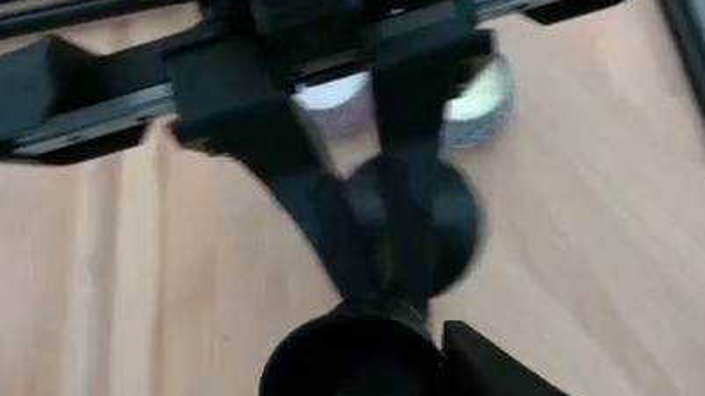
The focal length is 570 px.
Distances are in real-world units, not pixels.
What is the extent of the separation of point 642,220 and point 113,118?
11.15 inches

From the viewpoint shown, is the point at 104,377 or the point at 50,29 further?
the point at 50,29

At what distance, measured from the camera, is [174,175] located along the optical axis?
0.561m

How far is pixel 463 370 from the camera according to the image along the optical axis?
3.21 inches

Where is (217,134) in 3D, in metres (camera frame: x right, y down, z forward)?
(-0.030, -0.014, 0.129)

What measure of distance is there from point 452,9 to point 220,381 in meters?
0.408

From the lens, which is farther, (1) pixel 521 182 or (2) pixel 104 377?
(2) pixel 104 377

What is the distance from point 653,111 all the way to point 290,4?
18.71 inches

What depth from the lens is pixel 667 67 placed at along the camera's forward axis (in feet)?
1.706

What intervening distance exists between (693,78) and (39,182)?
632 mm

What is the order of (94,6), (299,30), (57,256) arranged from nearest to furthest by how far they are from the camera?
(299,30) → (57,256) → (94,6)

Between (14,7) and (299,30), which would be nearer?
(299,30)

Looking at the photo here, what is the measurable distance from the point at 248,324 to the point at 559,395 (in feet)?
1.423

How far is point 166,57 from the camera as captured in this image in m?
0.134

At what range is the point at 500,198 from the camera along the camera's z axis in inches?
13.18

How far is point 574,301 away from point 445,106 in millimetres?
213

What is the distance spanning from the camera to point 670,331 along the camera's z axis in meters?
0.286

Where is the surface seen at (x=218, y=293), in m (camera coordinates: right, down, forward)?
(-0.117, 0.084, 0.498)

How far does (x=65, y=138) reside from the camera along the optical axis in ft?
0.456

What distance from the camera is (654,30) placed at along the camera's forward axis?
21.24 inches

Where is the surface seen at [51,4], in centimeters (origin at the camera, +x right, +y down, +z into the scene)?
(-34.2, -21.9, 67.2)

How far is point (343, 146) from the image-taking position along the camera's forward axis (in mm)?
366

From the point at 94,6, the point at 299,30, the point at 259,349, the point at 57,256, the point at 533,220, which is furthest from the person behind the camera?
the point at 94,6
